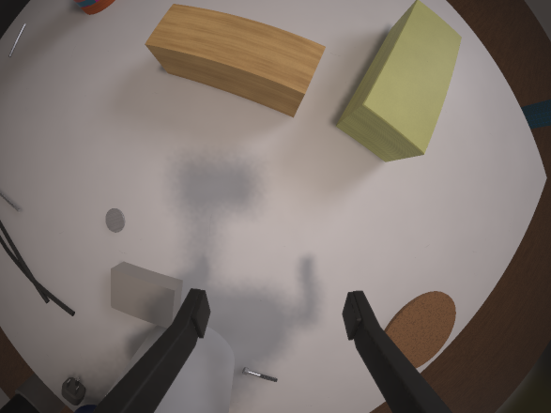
how far away is the mug @ (191, 401) from the coaster @ (422, 326)
Answer in centimeters. Roughly is fine. -> 20 cm
Of the block @ (145, 294) and the coaster @ (422, 326), which has the smaller depth? -> the block
From where the camera sits, does the charger @ (74, 385) lie nearer than the mug @ (191, 401)? Reply YES or NO. -> NO
Compute the norm of the vector from pixel (447, 35) to the coin @ (114, 220). Answer in centimeters. Roughly is fine. -> 29 cm
